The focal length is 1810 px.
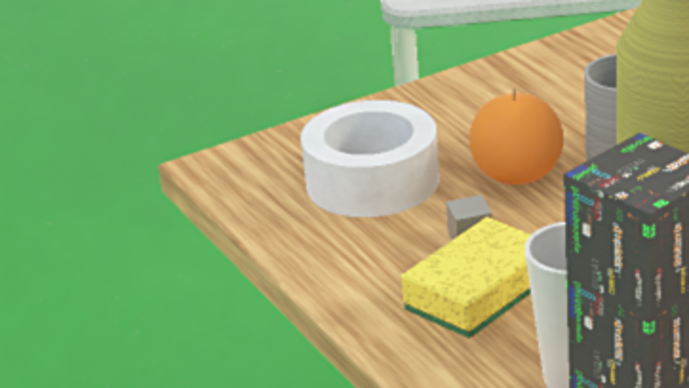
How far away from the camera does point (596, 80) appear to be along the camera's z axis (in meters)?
1.49

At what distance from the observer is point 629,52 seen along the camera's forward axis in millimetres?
1185

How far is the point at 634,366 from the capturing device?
1.15 meters

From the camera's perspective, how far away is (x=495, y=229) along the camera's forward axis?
55.04 inches

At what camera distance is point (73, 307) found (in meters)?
2.83

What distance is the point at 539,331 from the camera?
1.25 meters
